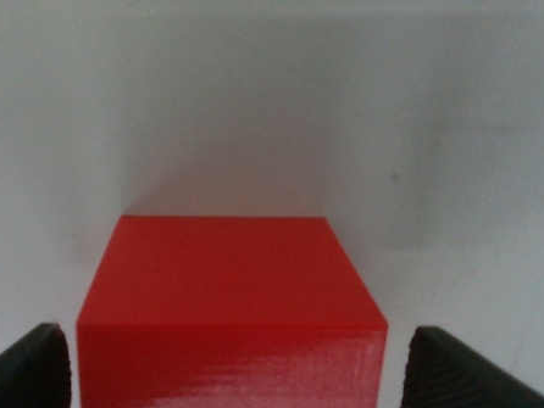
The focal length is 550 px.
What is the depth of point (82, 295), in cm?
15.0
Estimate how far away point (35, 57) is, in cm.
13.1
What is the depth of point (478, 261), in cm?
14.5
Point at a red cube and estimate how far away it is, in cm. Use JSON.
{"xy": [232, 319], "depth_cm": 9.7}
